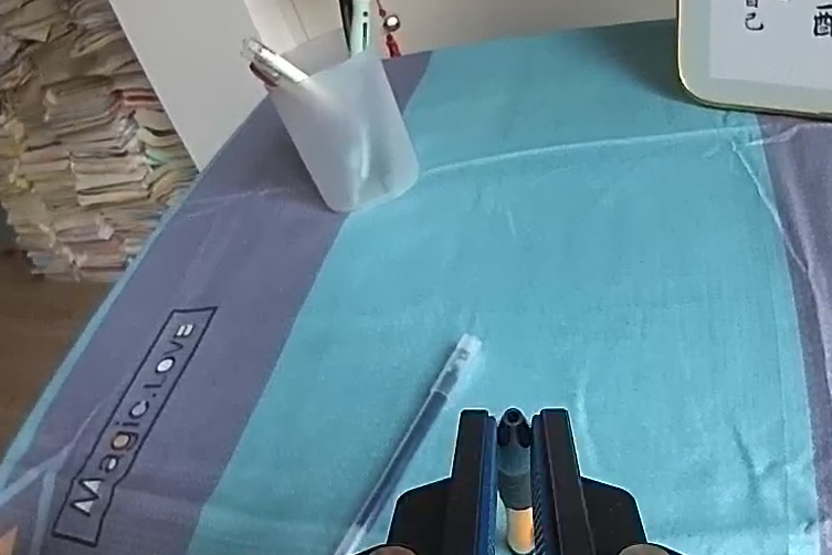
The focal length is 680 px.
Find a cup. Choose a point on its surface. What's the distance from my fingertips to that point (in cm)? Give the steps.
Where the fingertips would meet: at (515, 441), depth ≈ 12.9 cm
Cup: at (346, 124), depth ≈ 38.0 cm
Ahead = object depth - fingertip depth = 38.0 - 12.9 = 25.1 cm
Right of the fingertips ≈ -9.5 cm
Down from the fingertips ≈ -11.1 cm
Distance = √(ahead² + right² + down²) = √(25.1² + (-9.5)² + (-11.1)²) = 29.0 cm
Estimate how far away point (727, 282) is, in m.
0.30
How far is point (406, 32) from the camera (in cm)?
80.4
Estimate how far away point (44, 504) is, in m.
0.29
